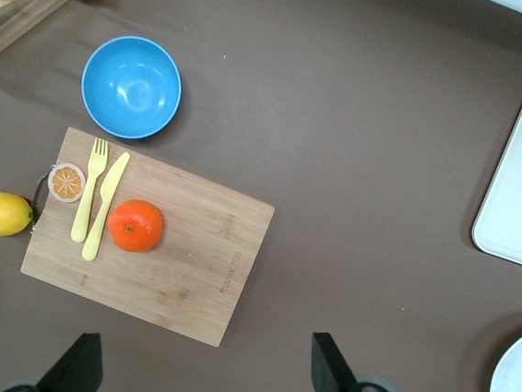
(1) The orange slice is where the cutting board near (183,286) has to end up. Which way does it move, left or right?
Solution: left
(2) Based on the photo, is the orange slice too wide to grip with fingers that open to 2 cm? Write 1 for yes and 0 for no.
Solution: 1
